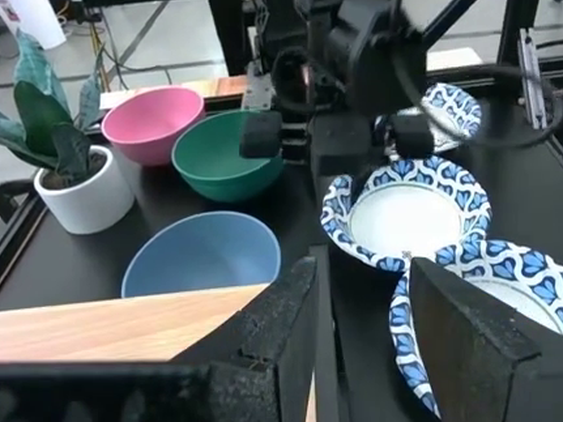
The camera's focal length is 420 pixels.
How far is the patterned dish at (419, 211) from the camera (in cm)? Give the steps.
Actual size ≈ 18.1 cm
Edges: (329, 235), (484, 193)
Apparent size = √((484 − 329)² + (235 − 193)²) = 161 px
Depth = focal length × actual size / apparent size = 420 × 18.1 / 161 = 47.2 cm
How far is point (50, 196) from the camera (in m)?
0.509
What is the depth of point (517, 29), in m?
0.635
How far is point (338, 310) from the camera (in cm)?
43.2
